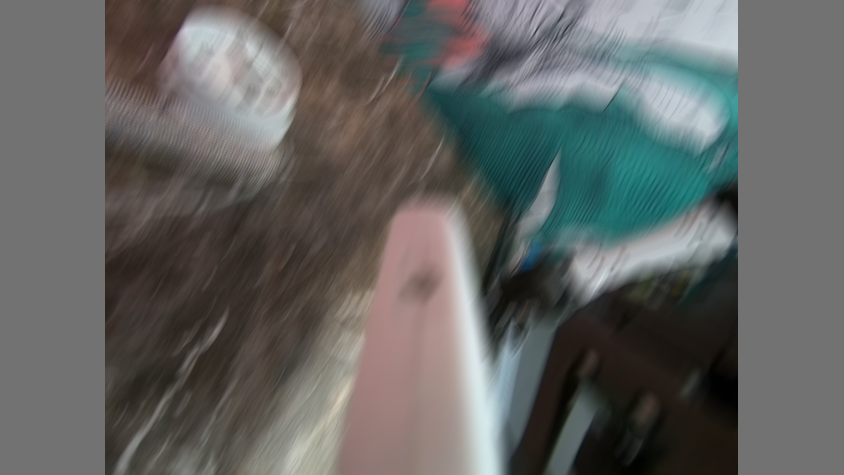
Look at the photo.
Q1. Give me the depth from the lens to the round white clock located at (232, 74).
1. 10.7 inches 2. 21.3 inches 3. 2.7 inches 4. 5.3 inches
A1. 1

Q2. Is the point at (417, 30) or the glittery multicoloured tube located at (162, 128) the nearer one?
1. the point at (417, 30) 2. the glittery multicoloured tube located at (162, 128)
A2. 2

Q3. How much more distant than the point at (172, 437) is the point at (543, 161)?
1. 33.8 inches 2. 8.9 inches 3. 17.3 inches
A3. 3

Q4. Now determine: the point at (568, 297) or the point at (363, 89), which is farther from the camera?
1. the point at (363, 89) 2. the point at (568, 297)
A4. 1

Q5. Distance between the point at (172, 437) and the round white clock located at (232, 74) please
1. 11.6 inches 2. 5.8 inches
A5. 1

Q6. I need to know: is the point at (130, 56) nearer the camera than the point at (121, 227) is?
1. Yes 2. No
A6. 2

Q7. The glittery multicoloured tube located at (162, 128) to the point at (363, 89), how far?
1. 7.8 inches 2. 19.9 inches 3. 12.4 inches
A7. 3

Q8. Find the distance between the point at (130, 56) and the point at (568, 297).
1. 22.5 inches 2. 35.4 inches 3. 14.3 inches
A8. 1

